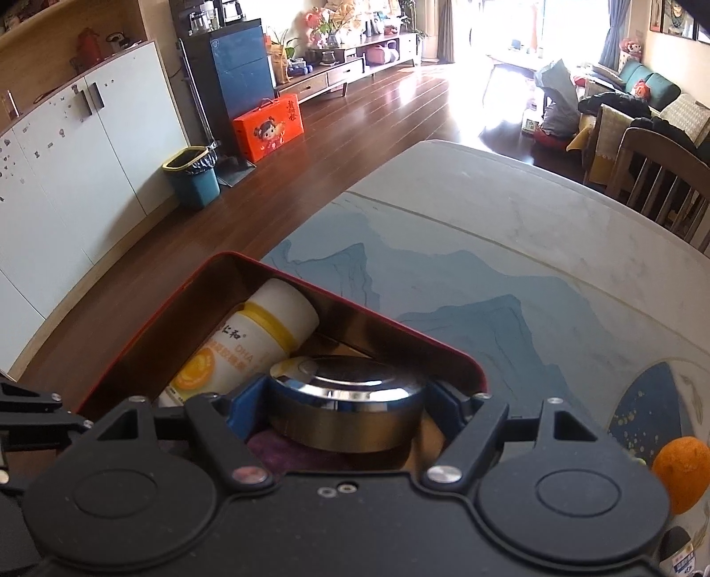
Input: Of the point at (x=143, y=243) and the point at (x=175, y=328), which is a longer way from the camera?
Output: point at (x=143, y=243)
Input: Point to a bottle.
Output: (x=253, y=346)
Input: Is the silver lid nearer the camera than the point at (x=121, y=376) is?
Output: yes
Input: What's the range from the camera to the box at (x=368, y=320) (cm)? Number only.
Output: 18.0
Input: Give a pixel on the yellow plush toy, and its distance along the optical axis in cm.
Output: yellow plush toy not visible
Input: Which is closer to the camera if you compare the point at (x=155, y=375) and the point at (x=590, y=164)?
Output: point at (x=155, y=375)
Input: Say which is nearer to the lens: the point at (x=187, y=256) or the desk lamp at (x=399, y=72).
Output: not in the image
